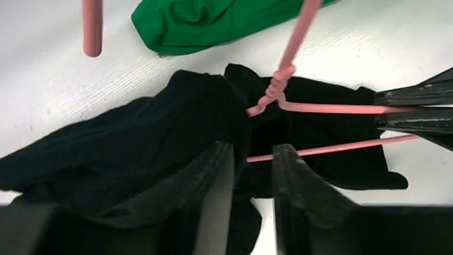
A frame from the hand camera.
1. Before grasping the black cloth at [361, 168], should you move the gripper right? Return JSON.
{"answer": true}
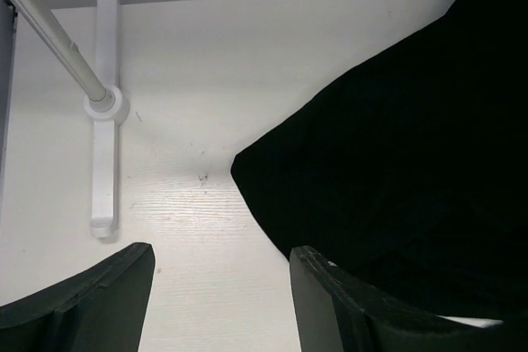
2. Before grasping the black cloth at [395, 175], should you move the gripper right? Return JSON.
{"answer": true}
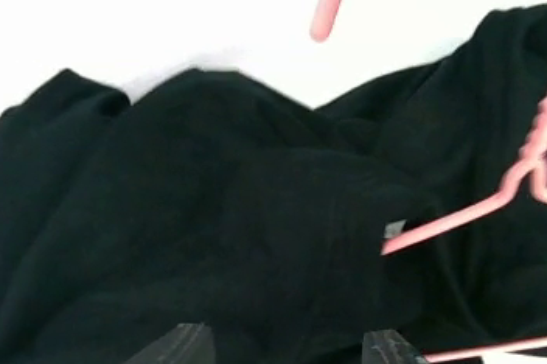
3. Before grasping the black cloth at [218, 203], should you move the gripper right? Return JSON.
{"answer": false}
